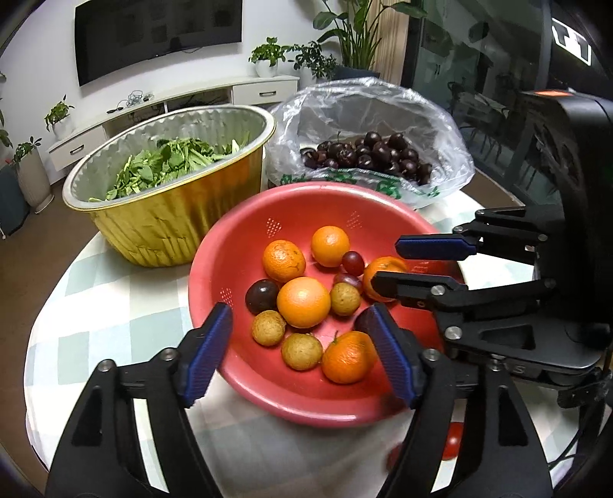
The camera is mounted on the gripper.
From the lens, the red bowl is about 16.4 centimetres away.
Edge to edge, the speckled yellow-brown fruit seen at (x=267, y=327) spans 2.3 centimetres.
